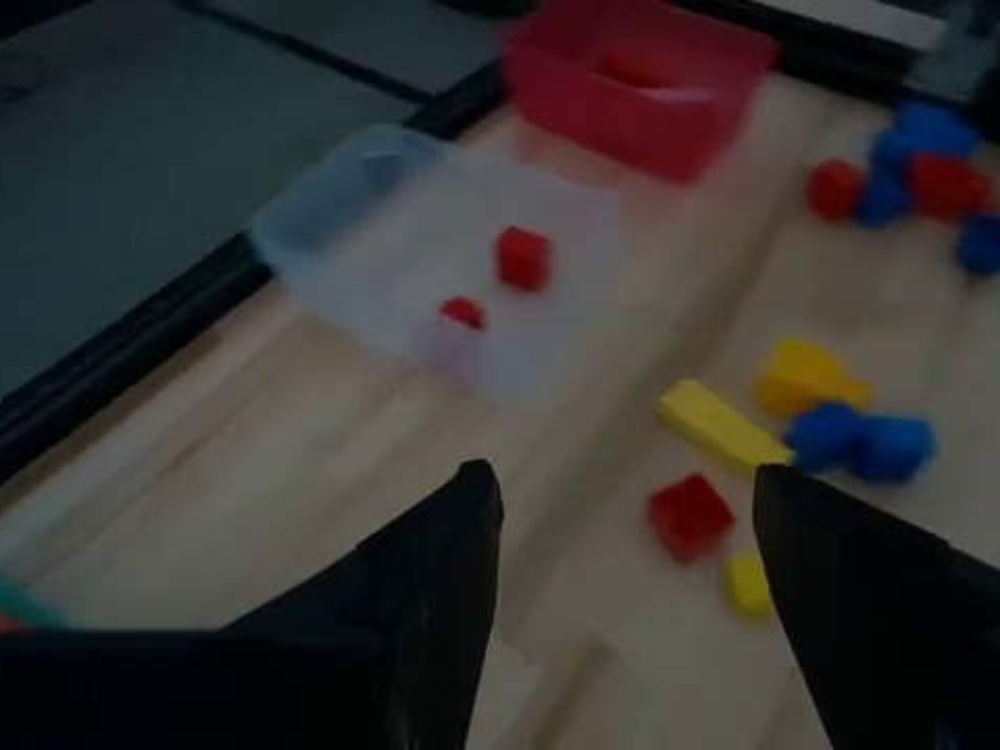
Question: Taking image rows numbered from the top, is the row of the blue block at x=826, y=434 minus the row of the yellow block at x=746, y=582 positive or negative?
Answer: Negative

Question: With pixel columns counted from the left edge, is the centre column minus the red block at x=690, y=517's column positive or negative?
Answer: Negative

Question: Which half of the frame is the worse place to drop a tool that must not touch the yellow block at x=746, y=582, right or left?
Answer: Right

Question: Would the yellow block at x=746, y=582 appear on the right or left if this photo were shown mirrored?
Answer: Left

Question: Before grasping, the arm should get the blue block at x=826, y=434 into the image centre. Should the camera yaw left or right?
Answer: Right

